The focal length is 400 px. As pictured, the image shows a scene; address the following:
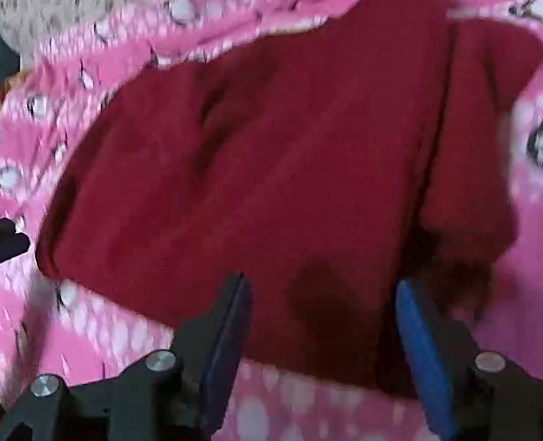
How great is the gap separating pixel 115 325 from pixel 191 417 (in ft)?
0.731

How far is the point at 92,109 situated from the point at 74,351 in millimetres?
434

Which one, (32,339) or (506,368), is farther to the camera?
(32,339)

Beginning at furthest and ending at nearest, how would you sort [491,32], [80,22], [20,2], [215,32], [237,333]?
[20,2]
[80,22]
[215,32]
[491,32]
[237,333]

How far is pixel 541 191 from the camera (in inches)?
5.70

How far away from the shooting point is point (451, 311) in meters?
0.148

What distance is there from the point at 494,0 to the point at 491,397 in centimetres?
29.6

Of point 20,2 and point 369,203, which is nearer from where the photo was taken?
point 369,203

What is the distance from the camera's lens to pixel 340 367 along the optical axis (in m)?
0.148

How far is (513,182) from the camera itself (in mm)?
157

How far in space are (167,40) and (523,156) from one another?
1.457 feet

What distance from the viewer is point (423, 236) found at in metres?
0.149

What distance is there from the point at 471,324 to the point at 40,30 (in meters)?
0.889

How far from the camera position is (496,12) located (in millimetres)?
230

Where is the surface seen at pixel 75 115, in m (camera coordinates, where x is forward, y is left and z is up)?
(0.596, 0.332, 0.165)

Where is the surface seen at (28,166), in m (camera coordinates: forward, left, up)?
(0.591, 0.419, 0.080)

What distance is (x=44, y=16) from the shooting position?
0.648 m

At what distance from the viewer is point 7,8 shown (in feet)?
2.336

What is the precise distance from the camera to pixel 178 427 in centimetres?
7.0

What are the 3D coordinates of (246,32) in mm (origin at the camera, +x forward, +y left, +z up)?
(395, 31, 199)

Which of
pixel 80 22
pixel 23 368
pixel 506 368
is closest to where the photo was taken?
pixel 506 368

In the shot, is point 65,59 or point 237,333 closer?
point 237,333

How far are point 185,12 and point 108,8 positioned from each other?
0.225m
